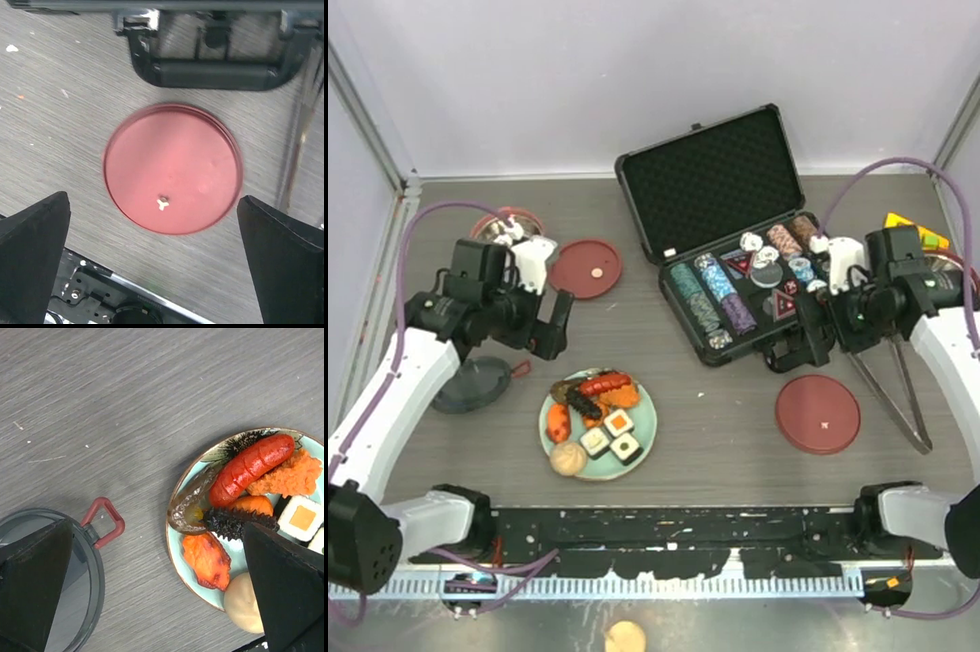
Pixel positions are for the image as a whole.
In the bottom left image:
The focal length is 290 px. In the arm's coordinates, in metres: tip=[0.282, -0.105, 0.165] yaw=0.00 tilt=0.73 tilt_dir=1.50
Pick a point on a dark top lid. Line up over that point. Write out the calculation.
Dark top lid: at (87, 561)
Going straight down, the gripper lands at: (150, 487)
Gap right in the image: about -0.056 m
Gap up in the image: about -0.058 m
Image right, in the arm's axes = (cos(yaw), sin(yaw)) = (cos(0.00), sin(0.00)) = (1.000, 0.000)
Image up, in the arm's axes = (-sin(yaw), cos(yaw)) = (0.000, 1.000)
Move = gap right * image right + gap up * image up = -0.056 * (1.000, 0.000) + (-0.058) * (0.000, 1.000) = (-0.056, -0.058) m
Target = tip + move = (0.282, -0.105) + (-0.056, -0.058) = (0.226, -0.163) m
Distance to move = sqrt((-0.056)^2 + (-0.058)^2) = 0.081 m
Lined up to begin with (within 0.02 m)? 0.081 >= 0.02, so no
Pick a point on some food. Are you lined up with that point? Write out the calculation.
Food: at (251, 466)
Going straight down, the gripper lands at: (150, 487)
Gap right in the image: about 0.090 m
Gap up in the image: about 0.024 m
Image right, in the arm's axes = (cos(yaw), sin(yaw)) = (cos(0.00), sin(0.00)) = (1.000, 0.000)
Image up, in the arm's axes = (-sin(yaw), cos(yaw)) = (0.000, 1.000)
Move = gap right * image right + gap up * image up = 0.090 * (1.000, 0.000) + 0.024 * (0.000, 1.000) = (0.090, 0.024) m
Target = tip + move = (0.282, -0.105) + (0.090, 0.024) = (0.372, -0.081) m
Distance to move = sqrt(0.090^2 + 0.024^2) = 0.093 m
Lined up (within 0.02 m)? 0.093 >= 0.02, so no
